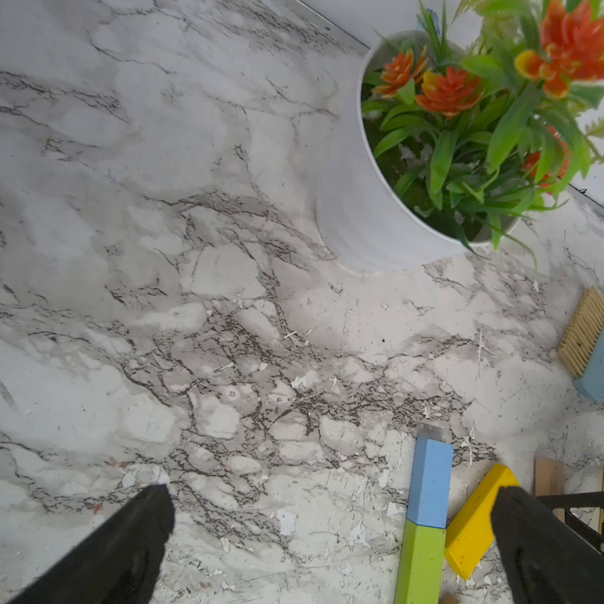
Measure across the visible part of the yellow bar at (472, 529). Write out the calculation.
True span: about 9.4 cm
Edges: (450, 565), (511, 470)
Span in the image = sqrt((511 - 450)^2 + (565 - 470)^2) = 113 px
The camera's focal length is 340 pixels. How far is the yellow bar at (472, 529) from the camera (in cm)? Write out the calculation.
Distance = focal length * true span / span in the image = 340 * 9.4 / 113 = 28.3 cm
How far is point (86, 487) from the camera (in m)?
0.199
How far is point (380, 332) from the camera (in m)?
0.297
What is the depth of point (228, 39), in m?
0.286
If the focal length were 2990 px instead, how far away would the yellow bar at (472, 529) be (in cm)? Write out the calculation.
Distance = focal length * true span / span in the image = 2990 * 9.4 / 113 = 248.7 cm
